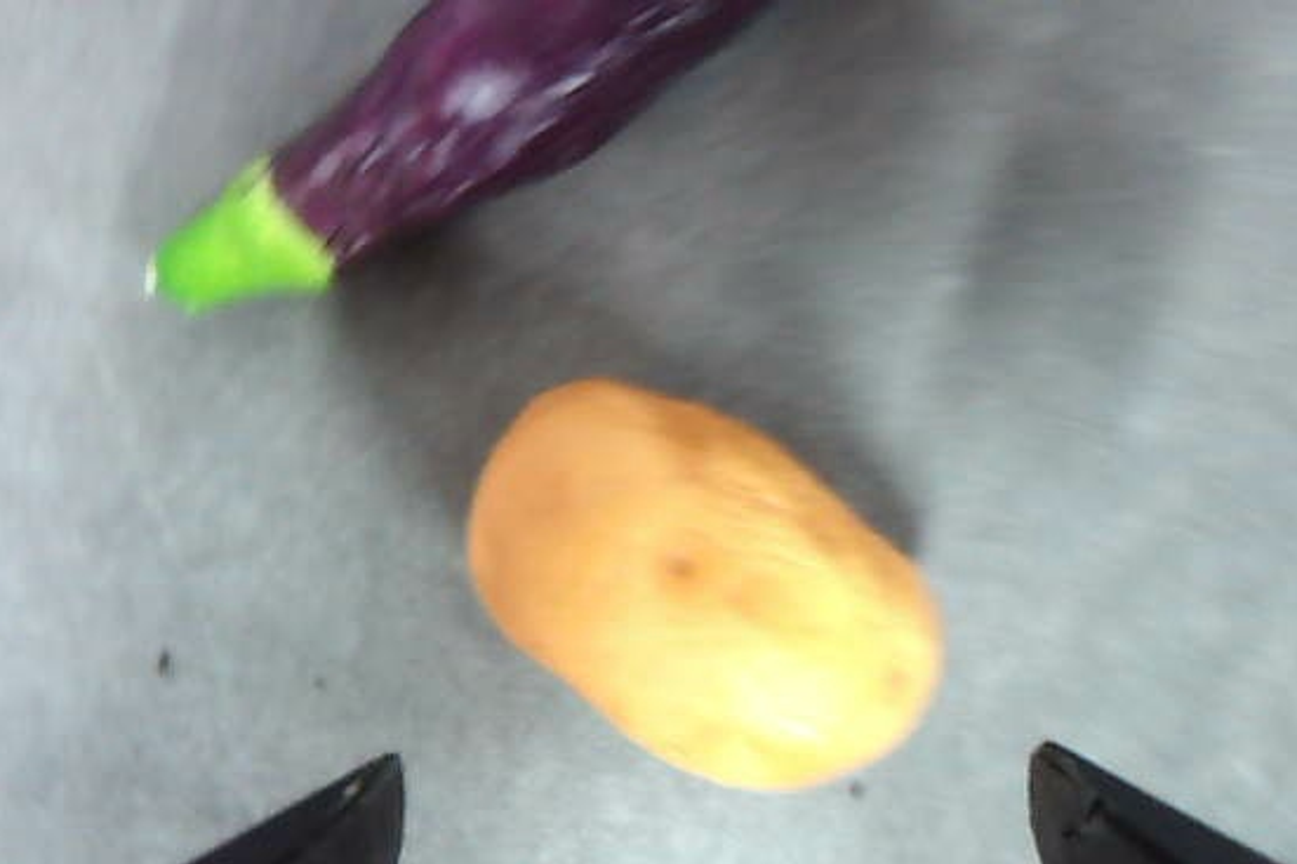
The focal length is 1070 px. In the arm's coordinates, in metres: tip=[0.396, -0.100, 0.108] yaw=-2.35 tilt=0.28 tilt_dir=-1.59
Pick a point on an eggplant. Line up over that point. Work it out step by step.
Eggplant: at (481, 114)
Spot straight below the gripper: (665, 687)
Gap right in the image: about -0.026 m
Gap up in the image: about 0.094 m
Image right, in the arm's axes = (cos(yaw), sin(yaw)) = (cos(-2.35), sin(-2.35)) = (-0.703, -0.711)
Image up, in the arm's axes = (-sin(yaw), cos(yaw)) = (0.711, -0.703)
Move = gap right * image right + gap up * image up = -0.026 * (-0.703, -0.711) + 0.094 * (0.711, -0.703) = (0.085, -0.048) m
New position = tip + move = (0.396, -0.100) + (0.085, -0.048) = (0.481, -0.148) m
Distance to move = sqrt(0.085^2 + (-0.048)^2) = 0.098 m
Lined up already (within 0.02 m)? 0.098 >= 0.02, so no
